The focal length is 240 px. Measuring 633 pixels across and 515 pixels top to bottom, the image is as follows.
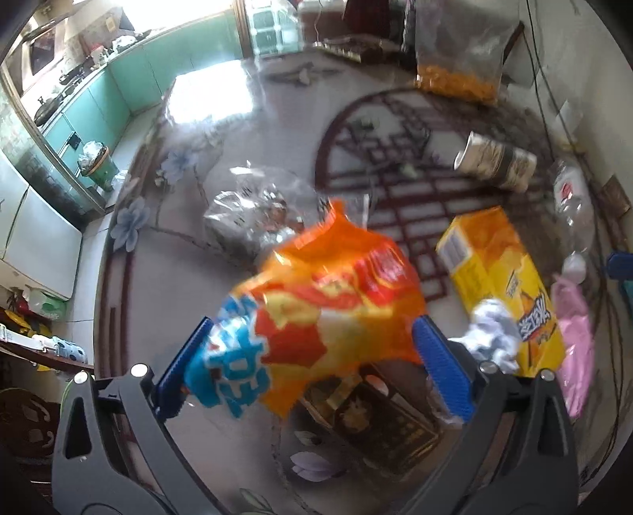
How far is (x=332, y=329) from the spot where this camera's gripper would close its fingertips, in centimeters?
4.2

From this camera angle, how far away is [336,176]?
213 mm

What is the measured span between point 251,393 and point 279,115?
283 mm

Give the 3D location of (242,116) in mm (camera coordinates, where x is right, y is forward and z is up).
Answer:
(-92, 267, 167)

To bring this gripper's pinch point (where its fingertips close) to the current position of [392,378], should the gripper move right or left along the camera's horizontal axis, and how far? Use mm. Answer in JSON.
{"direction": "right", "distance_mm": 51}

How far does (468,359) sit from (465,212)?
6.57 inches

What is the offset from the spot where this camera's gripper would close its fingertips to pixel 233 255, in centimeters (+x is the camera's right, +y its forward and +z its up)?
(-6.3, 5.1, 2.9)

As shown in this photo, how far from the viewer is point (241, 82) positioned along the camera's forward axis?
0.317m

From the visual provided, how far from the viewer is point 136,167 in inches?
9.48

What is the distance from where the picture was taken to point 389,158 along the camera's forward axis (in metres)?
0.222

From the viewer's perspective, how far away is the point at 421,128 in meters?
0.247

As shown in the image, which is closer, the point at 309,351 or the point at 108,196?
the point at 309,351

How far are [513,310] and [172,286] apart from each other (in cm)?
24.5

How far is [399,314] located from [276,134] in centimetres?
22.5

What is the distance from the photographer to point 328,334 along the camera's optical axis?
0.089 meters

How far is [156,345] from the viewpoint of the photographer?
149 millimetres

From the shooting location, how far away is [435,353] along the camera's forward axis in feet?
0.263

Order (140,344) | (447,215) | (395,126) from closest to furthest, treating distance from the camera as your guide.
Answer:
(140,344) → (447,215) → (395,126)

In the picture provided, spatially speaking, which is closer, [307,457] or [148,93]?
[307,457]

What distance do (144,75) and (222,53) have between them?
818mm

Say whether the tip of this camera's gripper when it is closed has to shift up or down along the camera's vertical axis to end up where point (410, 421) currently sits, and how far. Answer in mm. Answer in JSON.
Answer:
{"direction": "down", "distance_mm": 77}

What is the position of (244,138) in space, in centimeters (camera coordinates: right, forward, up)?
(-7.9, 24.5, 12.3)

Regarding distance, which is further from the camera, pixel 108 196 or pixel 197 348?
pixel 108 196

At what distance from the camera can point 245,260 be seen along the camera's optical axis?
179mm

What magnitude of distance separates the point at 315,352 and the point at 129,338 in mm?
172

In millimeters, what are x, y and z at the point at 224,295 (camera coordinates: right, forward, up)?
(-66, 167, -34)

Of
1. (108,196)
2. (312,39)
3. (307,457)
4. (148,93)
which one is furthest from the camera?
(148,93)
